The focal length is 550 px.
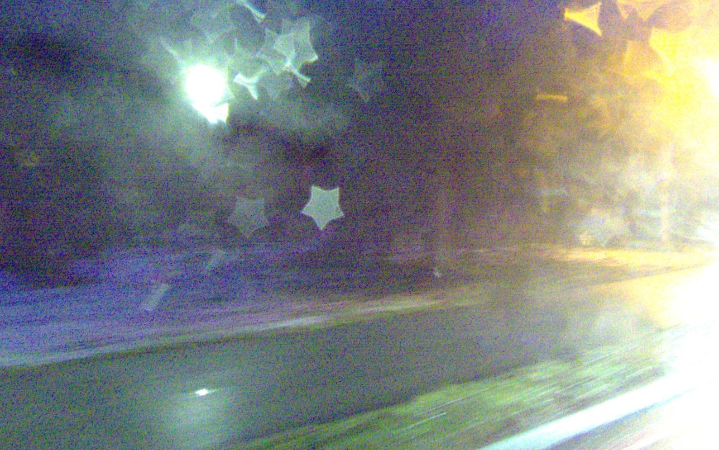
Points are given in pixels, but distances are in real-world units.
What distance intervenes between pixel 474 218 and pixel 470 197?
1485mm

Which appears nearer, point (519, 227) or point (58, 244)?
point (58, 244)

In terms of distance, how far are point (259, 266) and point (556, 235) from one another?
10450 millimetres

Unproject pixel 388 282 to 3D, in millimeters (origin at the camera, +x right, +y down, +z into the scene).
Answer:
(529, 1033, 10503)

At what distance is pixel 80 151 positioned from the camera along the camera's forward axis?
1914 cm

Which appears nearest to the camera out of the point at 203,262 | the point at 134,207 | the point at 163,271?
the point at 163,271

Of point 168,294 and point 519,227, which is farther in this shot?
point 519,227

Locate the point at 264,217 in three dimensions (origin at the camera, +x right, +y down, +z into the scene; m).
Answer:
(-2.90, -0.23, 16.80)

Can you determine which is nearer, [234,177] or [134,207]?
[134,207]

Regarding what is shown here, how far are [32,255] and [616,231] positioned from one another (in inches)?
772

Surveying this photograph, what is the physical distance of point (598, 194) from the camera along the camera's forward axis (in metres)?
23.8

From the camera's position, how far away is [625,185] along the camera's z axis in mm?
25615

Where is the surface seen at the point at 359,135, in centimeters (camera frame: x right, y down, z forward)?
(0, -326, 2089)

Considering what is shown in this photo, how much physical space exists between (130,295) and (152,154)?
37.4 ft

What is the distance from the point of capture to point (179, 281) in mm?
11194

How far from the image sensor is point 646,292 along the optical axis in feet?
28.5

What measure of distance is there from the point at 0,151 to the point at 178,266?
305 inches

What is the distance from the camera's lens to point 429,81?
1179 centimetres

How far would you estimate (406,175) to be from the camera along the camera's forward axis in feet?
65.8

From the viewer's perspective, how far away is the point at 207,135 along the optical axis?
20.1 meters

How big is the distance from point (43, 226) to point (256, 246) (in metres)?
6.23

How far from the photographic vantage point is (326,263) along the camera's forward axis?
14.4 meters

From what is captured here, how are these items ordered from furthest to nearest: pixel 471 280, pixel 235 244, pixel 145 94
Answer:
pixel 145 94 > pixel 235 244 > pixel 471 280
